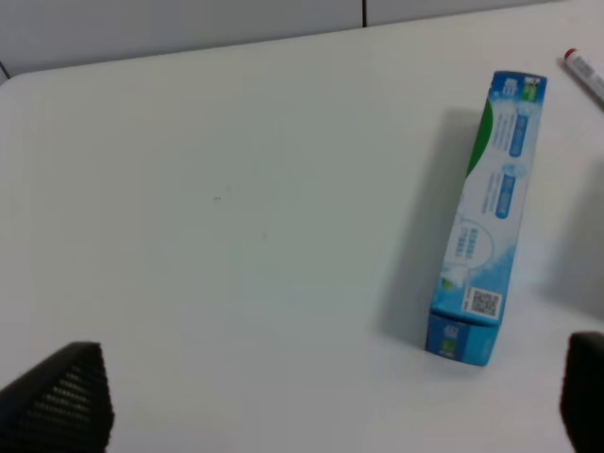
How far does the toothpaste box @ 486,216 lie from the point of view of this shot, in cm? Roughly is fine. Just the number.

38

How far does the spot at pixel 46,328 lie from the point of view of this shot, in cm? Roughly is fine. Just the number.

42

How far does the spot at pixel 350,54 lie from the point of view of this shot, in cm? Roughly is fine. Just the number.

59

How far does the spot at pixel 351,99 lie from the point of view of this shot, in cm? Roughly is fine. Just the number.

55

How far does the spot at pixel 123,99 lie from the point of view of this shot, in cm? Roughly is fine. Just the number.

58

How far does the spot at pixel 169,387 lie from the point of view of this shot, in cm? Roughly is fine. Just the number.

38

